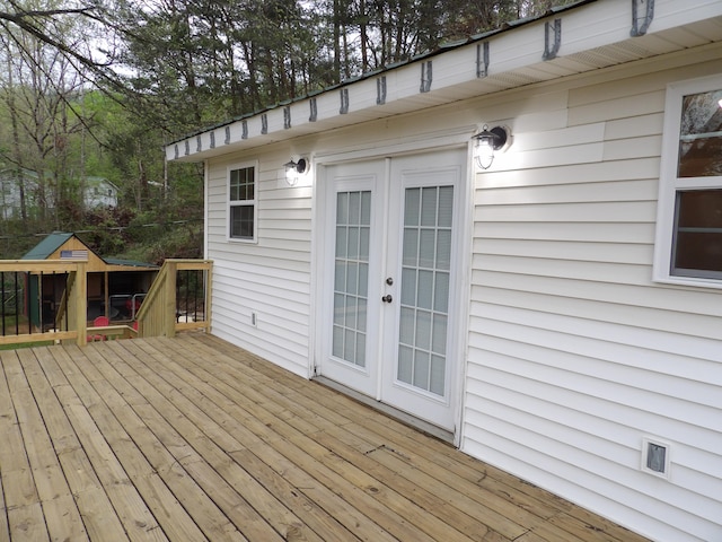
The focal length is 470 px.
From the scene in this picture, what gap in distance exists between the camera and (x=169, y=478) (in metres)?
2.51

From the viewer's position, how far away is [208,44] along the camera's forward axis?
8430 mm

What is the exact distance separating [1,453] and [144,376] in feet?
5.04

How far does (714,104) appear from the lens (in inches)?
76.2

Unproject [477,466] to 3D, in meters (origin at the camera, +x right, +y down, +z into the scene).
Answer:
(0.70, 1.17, 2.78)

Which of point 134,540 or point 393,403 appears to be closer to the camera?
point 134,540

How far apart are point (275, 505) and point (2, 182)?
57.2 feet

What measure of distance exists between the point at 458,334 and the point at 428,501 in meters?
1.04

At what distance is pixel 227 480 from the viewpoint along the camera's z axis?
251cm

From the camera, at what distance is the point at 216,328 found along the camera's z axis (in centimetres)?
605

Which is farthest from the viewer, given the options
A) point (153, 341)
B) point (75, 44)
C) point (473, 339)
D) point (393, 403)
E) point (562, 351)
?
point (75, 44)

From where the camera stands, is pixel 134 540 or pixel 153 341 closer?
pixel 134 540

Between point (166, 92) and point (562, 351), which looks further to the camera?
point (166, 92)

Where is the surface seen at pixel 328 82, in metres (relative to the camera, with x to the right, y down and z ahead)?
(-0.66, -3.87, 9.58)

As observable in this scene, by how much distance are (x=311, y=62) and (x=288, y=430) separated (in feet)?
26.1

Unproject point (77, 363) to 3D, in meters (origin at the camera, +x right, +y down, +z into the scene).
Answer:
(-2.77, 0.90, 4.54)

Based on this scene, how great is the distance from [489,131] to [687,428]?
182 centimetres

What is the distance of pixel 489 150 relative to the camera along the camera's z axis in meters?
2.79

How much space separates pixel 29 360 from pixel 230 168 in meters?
2.96

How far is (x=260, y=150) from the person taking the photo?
17.0ft

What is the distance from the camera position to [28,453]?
107 inches

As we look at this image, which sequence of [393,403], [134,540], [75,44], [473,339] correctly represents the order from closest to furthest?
1. [134,540]
2. [473,339]
3. [393,403]
4. [75,44]

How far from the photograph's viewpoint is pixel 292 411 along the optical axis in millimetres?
3537
